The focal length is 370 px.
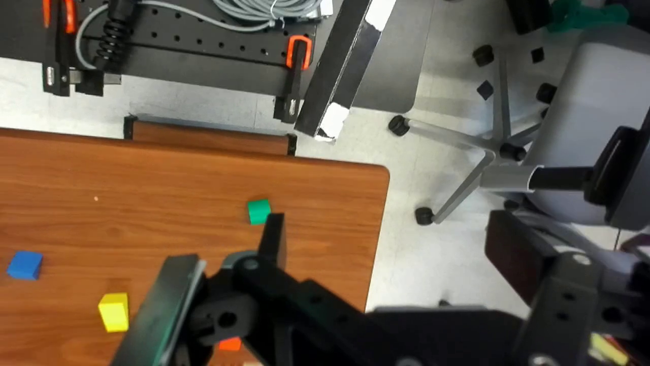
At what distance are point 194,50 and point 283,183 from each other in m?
0.204

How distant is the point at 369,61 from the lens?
50.1cm

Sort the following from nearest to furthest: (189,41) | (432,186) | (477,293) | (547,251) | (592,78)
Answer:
(547,251) < (189,41) < (592,78) < (432,186) < (477,293)

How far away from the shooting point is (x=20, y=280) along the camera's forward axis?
19.37 inches

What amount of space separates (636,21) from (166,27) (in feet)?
5.359

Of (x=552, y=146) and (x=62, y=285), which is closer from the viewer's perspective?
(x=62, y=285)

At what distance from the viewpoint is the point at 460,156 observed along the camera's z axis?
1.402 metres

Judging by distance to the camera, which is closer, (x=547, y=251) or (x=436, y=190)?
(x=547, y=251)

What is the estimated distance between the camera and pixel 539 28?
50.78 inches

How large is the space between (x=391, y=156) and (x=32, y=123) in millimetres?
1142

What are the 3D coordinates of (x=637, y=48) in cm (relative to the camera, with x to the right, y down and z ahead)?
(68.5, -29.8, 82.0)

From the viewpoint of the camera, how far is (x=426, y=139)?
135.6 cm

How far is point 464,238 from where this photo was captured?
1497mm

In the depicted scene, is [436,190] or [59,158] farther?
[436,190]

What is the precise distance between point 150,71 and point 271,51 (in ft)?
0.479

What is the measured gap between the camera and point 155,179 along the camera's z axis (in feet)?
1.615

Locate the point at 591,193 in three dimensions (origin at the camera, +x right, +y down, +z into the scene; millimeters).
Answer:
(469, 17, 658)

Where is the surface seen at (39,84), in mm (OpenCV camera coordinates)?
(-832, -290, 1087)

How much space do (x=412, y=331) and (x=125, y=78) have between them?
126.3 centimetres

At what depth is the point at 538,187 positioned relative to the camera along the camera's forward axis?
2.487 ft

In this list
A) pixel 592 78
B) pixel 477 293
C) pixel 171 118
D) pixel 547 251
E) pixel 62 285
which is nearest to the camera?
pixel 547 251

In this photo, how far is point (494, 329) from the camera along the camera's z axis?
90 mm

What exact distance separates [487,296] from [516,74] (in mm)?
911
